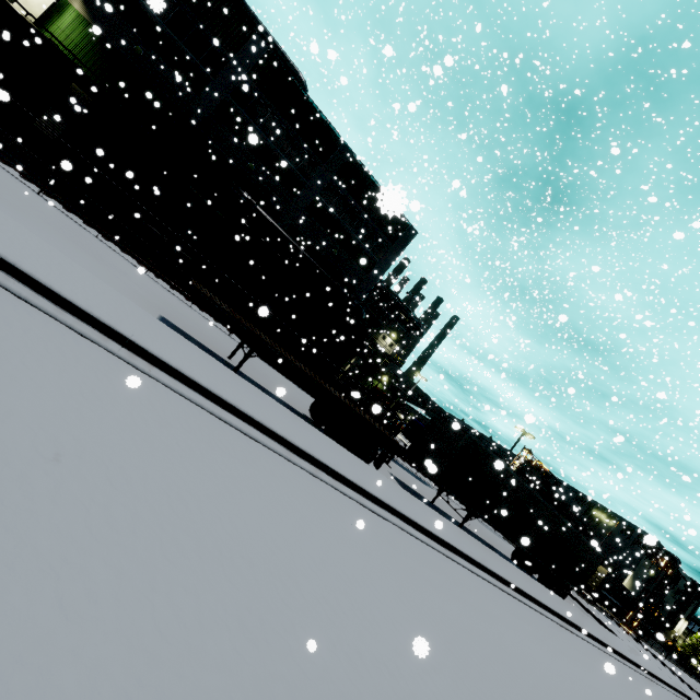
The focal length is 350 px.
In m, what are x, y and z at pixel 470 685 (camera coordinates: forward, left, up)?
(4.70, -1.62, -4.50)

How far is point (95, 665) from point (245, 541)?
200 cm

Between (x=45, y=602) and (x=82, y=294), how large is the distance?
577 centimetres

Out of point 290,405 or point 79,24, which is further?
point 79,24

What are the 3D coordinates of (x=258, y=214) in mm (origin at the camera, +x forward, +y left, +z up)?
(22953, 5989, 8858)

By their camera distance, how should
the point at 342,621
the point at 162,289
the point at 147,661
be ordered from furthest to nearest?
the point at 162,289 > the point at 342,621 > the point at 147,661

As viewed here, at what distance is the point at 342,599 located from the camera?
4258mm

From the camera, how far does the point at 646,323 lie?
24.7 feet

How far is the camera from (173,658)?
7.45 ft

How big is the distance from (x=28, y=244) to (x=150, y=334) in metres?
2.63

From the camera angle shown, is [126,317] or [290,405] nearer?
[126,317]

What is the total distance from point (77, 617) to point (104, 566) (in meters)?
0.41

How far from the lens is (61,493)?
273 cm

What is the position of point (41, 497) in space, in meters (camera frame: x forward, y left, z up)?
(2.59, 2.29, -1.09)

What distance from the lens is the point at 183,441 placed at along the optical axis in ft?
15.9

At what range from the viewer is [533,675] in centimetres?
668

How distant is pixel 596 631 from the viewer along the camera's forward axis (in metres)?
17.6

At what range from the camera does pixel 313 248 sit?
26422mm

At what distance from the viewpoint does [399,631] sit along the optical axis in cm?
455

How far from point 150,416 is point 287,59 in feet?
91.1

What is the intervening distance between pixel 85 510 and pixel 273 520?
247 centimetres

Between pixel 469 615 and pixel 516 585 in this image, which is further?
pixel 516 585

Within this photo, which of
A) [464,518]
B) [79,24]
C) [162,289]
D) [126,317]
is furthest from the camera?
[79,24]
